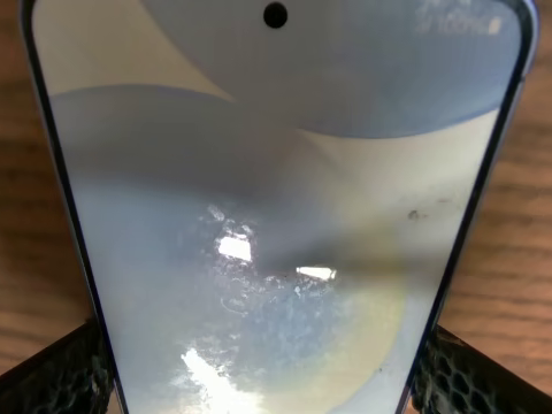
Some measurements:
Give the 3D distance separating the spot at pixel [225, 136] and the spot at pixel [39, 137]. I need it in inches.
1.4
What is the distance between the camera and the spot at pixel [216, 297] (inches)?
3.2
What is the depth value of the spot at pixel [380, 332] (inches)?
3.4
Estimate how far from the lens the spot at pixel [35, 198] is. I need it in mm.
76
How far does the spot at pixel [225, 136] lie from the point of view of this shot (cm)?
6.5
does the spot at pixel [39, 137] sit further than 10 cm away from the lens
no
